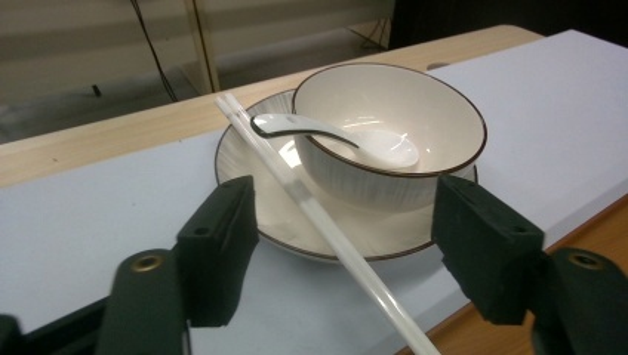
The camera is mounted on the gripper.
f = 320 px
Measured from the camera, the farther of the white spoon located at (348, 136) and pixel (203, 135) is pixel (203, 135).
Measured from the camera, the farther of pixel (113, 28) and pixel (255, 52) is pixel (255, 52).
Measured from the camera, the farther of pixel (18, 212) and pixel (70, 31) is pixel (70, 31).
Measured from the camera, the farther of pixel (605, 30) and pixel (224, 194) is pixel (605, 30).
The direct distance between the white spoon located at (348, 136) and pixel (70, 31) works out to 51.3 inches.
